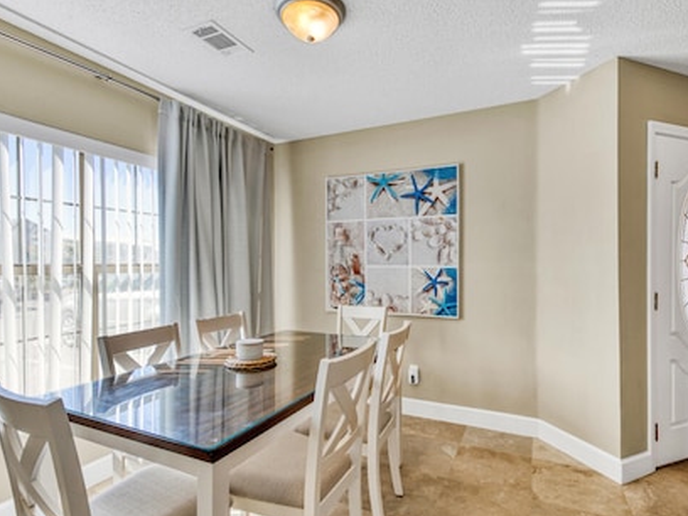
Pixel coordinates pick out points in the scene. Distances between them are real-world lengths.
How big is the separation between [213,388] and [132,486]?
0.38 metres

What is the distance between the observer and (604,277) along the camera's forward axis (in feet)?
7.06

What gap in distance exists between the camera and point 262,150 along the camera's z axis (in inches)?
142

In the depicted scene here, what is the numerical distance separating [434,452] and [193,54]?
2.80 meters

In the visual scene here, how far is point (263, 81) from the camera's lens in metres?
2.52

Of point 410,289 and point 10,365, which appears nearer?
point 10,365

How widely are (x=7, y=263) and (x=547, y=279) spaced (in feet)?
10.2

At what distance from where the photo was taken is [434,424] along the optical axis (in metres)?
2.88

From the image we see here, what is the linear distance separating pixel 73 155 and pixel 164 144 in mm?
536

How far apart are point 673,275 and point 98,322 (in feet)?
11.3

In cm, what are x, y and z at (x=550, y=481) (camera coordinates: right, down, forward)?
(119, 129, 205)

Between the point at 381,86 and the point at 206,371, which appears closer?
the point at 206,371

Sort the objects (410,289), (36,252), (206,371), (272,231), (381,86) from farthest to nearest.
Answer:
(272,231) → (410,289) → (381,86) → (36,252) → (206,371)

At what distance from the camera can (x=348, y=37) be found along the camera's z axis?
2.01 meters

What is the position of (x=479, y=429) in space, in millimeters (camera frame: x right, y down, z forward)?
(1038, 1303, 2763)

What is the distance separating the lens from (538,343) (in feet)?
8.68

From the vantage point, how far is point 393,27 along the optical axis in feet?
6.26

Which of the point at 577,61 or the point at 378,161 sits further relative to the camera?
the point at 378,161

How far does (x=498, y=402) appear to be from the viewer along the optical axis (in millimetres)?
2749

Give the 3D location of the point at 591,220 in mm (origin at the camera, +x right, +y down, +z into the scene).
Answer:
(1517, -224, 2245)

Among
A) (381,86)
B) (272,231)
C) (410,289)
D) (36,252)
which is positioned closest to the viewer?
(36,252)

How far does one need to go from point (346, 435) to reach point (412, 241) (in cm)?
195

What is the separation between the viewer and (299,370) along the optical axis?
66.7 inches
